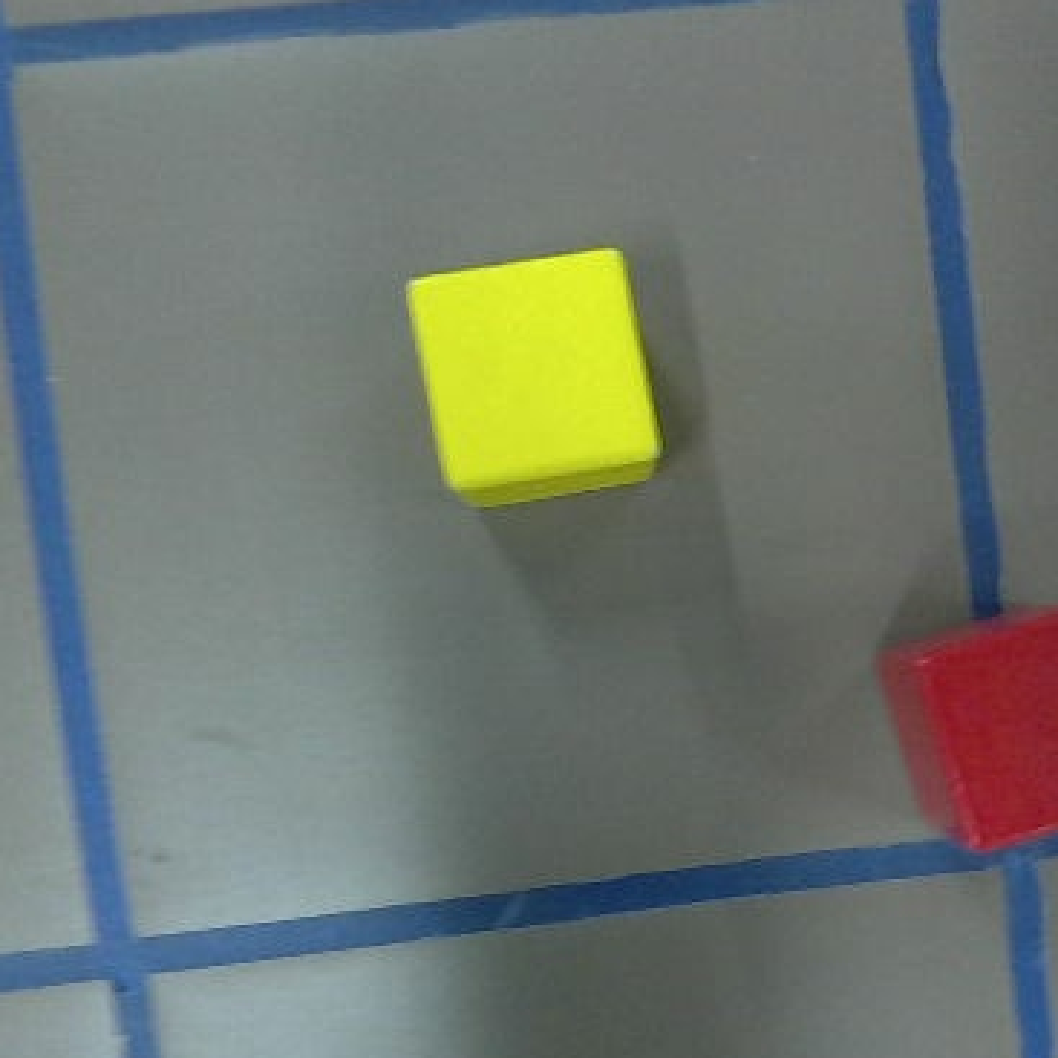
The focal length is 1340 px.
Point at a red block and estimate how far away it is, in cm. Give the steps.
Position in the image: (1019, 719)
Opposite edges: (990, 622), (1049, 831)
Size in pixels = √((1049 − 990)² + (831 − 622)²) = 217 px
Physical size ≈ 5.0 cm
Distance = focal length × physical size / size in pixels = 1340 × 5.0 / 217 = 30.9 cm
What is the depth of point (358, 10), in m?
0.35
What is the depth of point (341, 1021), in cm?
35.4
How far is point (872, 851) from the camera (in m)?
0.36
